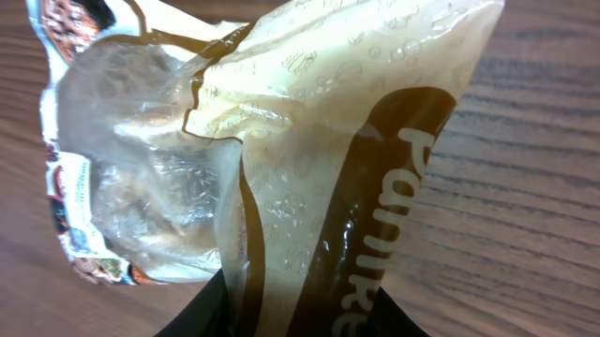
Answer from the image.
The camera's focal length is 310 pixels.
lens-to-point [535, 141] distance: 12.6 cm
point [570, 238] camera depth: 12.5 cm
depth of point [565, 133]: 12.3 cm
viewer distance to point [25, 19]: 18.1 cm
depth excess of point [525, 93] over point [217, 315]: 6.1 cm
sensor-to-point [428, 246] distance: 13.8 cm
